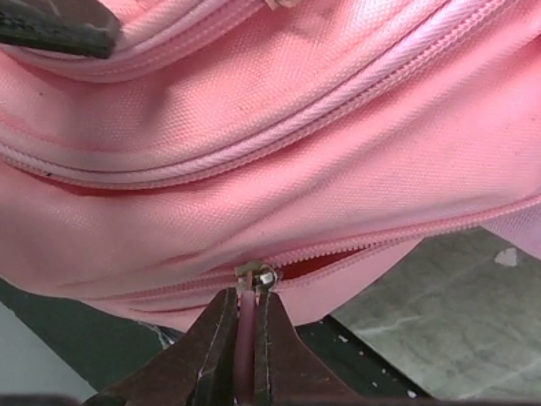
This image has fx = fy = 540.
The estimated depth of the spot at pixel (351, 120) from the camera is 0.12 metres.
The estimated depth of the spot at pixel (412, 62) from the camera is 0.11 metres.
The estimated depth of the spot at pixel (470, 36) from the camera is 0.11 metres.
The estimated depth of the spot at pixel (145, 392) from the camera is 0.08 metres.
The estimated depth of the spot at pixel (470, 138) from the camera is 0.13 metres.
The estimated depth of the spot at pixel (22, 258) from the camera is 0.14 metres.
